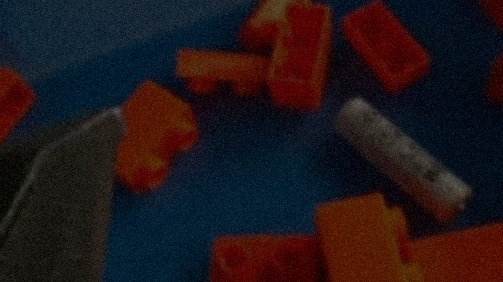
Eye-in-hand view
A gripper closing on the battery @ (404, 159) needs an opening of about 0.013m.
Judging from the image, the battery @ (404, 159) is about 0.046m long.
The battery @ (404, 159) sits 0.189m from the camera.
